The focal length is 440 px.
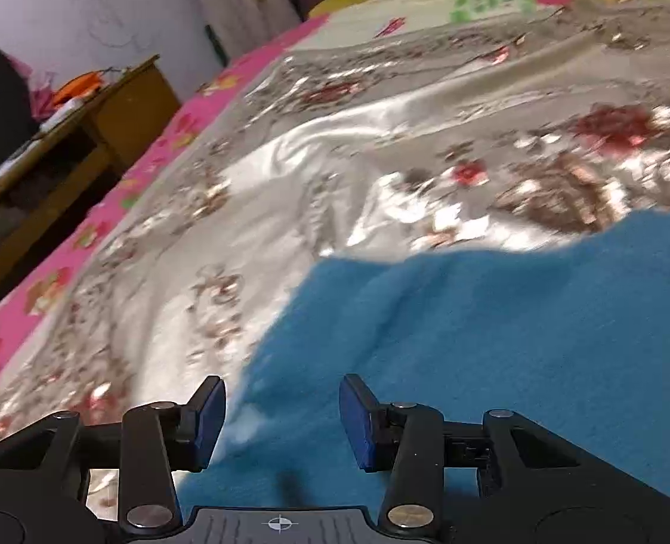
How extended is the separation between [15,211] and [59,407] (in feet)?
2.919

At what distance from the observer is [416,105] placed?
1.568 feet

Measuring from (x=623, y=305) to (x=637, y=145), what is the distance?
0.767ft

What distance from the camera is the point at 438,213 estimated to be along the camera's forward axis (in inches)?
13.83

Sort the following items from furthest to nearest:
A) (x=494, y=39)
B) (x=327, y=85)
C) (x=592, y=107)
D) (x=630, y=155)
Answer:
(x=327, y=85) → (x=494, y=39) → (x=592, y=107) → (x=630, y=155)

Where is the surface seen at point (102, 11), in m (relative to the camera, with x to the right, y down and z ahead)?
(-1.012, -1.199, 1.565)

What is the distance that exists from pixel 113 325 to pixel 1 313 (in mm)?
345

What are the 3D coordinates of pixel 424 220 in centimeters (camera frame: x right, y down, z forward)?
(7.2, -4.1, 35.2)

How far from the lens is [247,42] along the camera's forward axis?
202.6cm

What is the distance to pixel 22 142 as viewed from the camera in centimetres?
119.3

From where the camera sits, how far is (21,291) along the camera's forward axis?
1.967ft

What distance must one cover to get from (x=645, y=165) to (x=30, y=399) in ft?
2.126

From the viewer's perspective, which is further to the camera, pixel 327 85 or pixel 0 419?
pixel 327 85

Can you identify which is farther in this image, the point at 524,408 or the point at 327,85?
the point at 327,85

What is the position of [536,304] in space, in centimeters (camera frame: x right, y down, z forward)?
(9.2, 1.4, 18.8)

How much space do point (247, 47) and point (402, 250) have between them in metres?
2.097

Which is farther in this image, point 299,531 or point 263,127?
point 263,127

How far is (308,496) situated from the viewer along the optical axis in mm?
171

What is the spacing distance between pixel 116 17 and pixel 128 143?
94.8 centimetres

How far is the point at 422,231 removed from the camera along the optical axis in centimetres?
34.5

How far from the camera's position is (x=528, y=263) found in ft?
0.669

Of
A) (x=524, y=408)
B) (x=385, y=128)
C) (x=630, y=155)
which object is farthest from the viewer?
(x=385, y=128)

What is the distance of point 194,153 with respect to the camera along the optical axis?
69.5 cm
